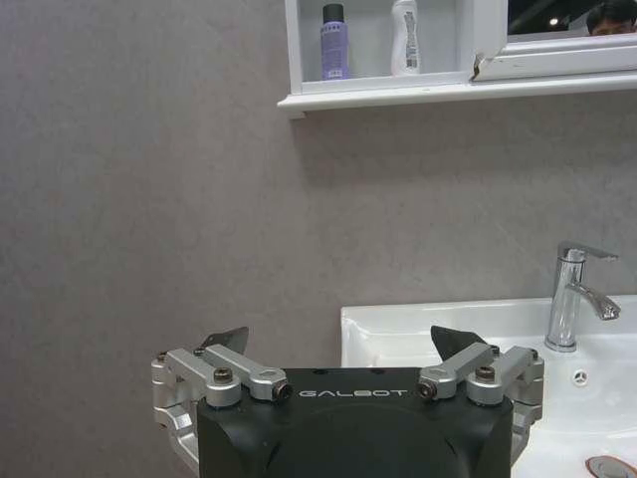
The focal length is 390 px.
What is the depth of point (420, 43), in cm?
68.5
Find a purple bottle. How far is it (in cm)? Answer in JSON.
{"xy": [334, 39], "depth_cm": 62.3}
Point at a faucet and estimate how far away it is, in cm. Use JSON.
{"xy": [573, 254], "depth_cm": 64.9}
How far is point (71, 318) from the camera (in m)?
0.826
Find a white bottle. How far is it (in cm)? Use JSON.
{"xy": [405, 54], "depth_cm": 62.1}
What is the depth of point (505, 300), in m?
0.761
